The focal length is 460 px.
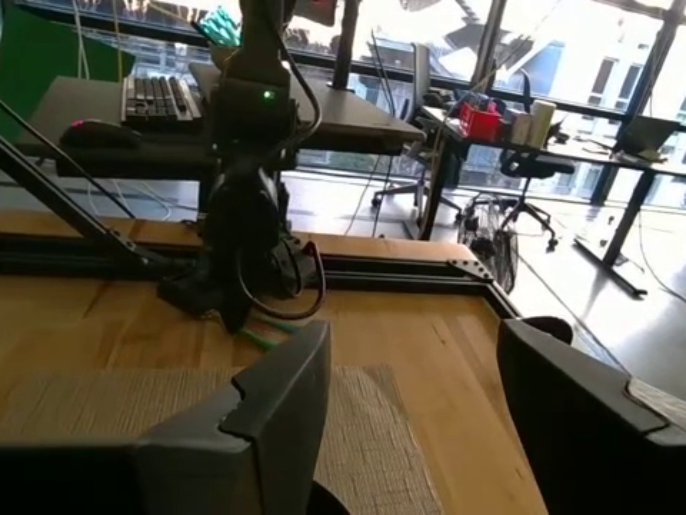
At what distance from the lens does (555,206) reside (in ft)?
12.96

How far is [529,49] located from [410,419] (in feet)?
12.01

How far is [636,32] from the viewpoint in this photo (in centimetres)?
342.4

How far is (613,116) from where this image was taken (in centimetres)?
368.2

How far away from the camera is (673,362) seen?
2.13 m

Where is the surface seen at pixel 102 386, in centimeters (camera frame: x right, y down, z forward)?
(-22.1, 11.9, 44.4)

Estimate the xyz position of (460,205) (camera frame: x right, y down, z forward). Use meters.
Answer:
(0.836, -0.368, 3.232)

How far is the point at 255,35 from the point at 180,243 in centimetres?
34.4

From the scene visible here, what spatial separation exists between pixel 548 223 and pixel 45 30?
3.47 meters

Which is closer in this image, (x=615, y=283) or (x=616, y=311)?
(x=616, y=311)

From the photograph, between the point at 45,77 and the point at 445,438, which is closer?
the point at 445,438

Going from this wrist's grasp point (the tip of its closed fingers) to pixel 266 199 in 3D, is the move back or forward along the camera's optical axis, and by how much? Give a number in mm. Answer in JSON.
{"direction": "forward", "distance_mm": 316}

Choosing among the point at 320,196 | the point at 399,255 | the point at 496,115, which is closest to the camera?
the point at 399,255

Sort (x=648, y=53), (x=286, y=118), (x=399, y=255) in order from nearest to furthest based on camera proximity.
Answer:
(x=286, y=118) → (x=399, y=255) → (x=648, y=53)

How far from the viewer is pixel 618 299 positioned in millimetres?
2641

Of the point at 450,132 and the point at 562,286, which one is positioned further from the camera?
the point at 562,286

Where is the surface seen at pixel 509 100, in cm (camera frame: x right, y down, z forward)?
(128.9, -121.0, 350.0)

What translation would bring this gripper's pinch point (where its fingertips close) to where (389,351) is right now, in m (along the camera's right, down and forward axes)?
(0.038, 0.093, 0.446)

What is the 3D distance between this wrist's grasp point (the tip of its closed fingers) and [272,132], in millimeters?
347

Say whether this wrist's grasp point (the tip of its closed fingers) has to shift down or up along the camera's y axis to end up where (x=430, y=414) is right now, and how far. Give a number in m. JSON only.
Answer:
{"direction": "down", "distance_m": 0.142}

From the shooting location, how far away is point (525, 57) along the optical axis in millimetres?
3420

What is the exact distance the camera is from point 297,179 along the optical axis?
3422 millimetres

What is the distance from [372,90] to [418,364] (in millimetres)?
3190

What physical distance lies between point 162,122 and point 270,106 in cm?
62.6

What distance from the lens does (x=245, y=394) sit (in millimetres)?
71

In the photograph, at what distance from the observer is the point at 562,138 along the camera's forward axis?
99.24 inches

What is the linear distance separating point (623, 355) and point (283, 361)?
2.50 metres
